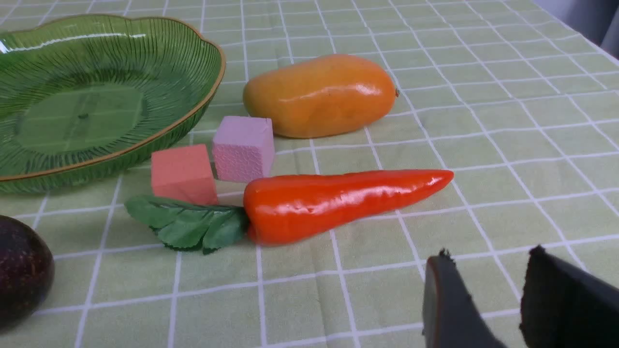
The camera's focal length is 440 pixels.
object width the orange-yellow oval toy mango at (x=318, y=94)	6.3 centimeters
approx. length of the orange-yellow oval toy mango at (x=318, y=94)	12.0 centimeters
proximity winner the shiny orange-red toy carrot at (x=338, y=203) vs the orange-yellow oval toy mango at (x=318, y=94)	the shiny orange-red toy carrot
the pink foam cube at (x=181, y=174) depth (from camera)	28.2 centimeters
